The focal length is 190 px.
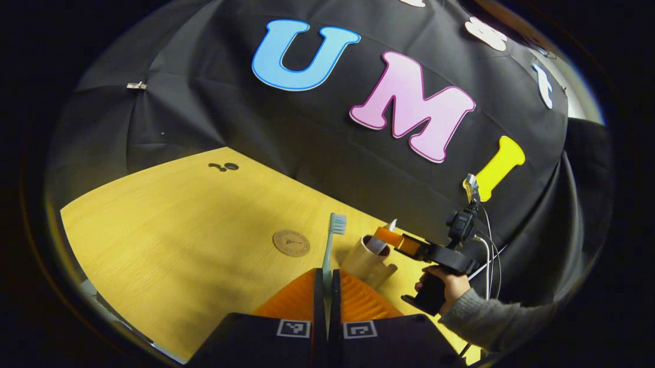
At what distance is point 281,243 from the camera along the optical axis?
39.1 centimetres

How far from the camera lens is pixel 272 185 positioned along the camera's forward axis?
2.019 feet

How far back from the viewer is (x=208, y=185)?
452 mm

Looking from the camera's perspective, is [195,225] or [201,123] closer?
[195,225]

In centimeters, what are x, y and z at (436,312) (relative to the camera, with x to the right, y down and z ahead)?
(17.9, 23.8, 20.3)

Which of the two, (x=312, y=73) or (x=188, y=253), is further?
(x=312, y=73)

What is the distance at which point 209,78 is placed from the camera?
0.508 metres

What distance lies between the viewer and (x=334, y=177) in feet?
2.199

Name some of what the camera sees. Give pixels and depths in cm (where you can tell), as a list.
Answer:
- pale blue toothbrush (336, 225): 17.1 cm
- wooden desktop (188, 237): 27.8 cm
- round brown coaster (291, 243): 40.7 cm
- grey sleeve (484, 326)
- beige cup (364, 260): 36.2 cm

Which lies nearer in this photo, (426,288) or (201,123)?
(426,288)

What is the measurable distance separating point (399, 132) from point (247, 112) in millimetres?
518

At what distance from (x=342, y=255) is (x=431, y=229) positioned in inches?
18.47

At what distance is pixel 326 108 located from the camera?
0.546 meters

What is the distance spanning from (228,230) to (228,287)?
15.1cm

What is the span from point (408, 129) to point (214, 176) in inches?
24.39

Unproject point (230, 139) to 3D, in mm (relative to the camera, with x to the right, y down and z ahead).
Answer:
(-384, -203, 664)

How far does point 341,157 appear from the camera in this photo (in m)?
0.623

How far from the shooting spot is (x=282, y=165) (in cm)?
69.2
